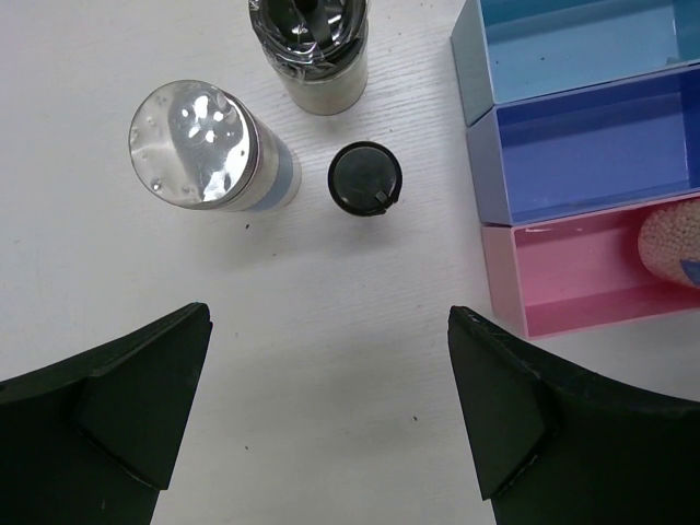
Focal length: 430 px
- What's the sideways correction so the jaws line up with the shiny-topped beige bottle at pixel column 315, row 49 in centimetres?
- Left by 1.0cm
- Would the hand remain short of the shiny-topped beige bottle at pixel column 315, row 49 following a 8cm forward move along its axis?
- Yep
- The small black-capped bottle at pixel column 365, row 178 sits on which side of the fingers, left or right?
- Right
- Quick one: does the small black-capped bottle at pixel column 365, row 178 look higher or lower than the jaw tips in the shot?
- Higher
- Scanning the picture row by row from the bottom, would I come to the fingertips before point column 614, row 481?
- Nope
